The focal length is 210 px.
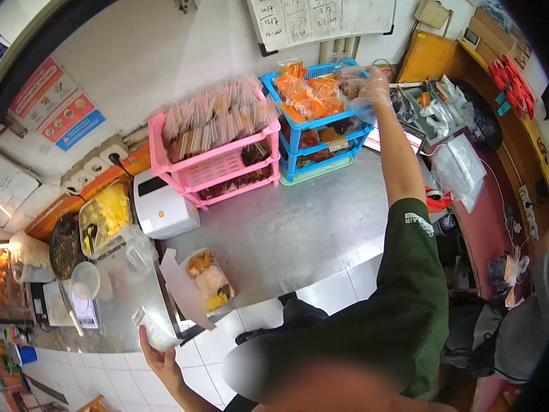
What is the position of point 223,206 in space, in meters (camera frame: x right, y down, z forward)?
(-0.183, 0.001, 0.748)

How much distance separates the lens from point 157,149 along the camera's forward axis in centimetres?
45.0

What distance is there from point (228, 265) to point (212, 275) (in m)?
0.070

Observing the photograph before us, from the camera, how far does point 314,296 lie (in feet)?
7.584

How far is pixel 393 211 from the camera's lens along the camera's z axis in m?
0.304

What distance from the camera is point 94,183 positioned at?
2.131 ft

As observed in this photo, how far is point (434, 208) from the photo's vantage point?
0.674 m

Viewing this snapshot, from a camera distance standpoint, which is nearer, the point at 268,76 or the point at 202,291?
the point at 268,76

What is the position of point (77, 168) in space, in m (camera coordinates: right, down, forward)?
(-0.655, -0.133, 0.468)

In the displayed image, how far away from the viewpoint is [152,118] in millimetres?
463

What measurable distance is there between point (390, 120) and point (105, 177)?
96.5cm

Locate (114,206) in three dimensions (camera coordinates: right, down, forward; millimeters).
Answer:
(-566, -1, 598)

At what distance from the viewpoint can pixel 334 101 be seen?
1.672ft

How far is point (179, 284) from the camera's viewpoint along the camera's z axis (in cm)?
54.8

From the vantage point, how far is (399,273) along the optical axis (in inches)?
8.76

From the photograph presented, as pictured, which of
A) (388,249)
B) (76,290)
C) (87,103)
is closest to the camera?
(388,249)

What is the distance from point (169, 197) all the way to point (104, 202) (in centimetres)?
30.4

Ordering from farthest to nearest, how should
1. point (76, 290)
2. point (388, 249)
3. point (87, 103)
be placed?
point (76, 290) > point (87, 103) > point (388, 249)

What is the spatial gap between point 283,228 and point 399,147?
0.481 metres

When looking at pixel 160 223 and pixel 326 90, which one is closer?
pixel 326 90

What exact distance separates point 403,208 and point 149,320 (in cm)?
50.2

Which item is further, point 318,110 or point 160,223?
point 160,223

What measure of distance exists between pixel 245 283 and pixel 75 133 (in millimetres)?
729
